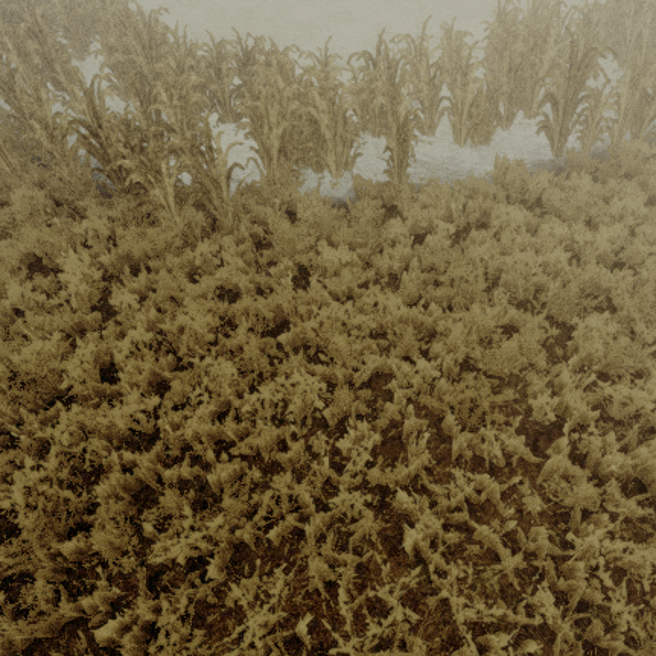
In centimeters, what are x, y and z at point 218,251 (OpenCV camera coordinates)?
(-164, -117, 766)

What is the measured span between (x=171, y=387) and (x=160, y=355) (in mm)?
420

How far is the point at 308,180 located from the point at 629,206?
530cm

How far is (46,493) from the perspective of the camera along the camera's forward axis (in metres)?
4.86

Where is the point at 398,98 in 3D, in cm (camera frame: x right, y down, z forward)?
(123, -394, 827)

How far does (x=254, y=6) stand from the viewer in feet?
52.7

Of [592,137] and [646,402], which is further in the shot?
[592,137]

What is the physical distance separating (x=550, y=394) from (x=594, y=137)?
17.7 feet

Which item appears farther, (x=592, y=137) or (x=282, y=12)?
(x=282, y=12)

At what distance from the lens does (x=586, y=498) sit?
4.41 metres

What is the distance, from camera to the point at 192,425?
5370 millimetres

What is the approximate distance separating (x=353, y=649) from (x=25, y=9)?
15077 millimetres

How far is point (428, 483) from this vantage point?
474 centimetres

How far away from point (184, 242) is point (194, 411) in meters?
3.05

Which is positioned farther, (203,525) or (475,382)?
(475,382)

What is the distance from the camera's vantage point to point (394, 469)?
15.9 feet

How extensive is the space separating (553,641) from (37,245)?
7.98 meters

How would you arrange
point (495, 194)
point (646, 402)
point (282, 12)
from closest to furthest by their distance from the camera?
point (646, 402)
point (495, 194)
point (282, 12)

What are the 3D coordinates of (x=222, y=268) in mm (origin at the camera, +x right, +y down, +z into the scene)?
(-1388, -804, 6765)

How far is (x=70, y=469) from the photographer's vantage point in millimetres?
5512

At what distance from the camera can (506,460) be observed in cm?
507

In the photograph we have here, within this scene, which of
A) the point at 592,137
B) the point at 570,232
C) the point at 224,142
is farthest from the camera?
the point at 224,142

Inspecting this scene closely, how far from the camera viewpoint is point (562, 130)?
8.18 metres
